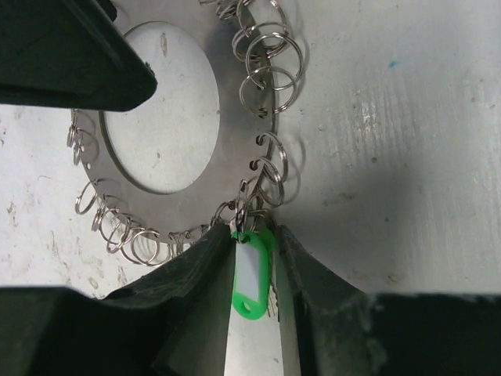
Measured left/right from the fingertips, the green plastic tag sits 0.1 centimetres right.
